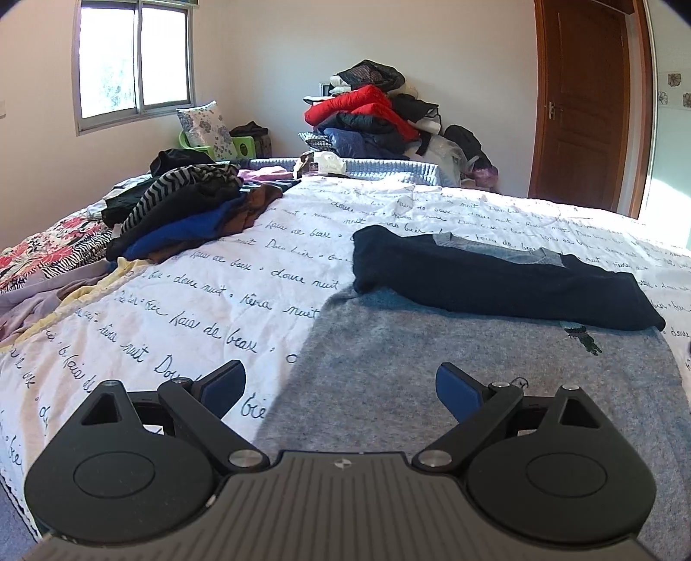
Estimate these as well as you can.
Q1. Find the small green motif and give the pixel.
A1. 582,340

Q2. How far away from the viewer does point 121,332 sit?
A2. 30.7 cm

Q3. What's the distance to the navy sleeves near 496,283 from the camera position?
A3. 34.8 cm

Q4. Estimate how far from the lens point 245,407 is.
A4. 23.2 cm

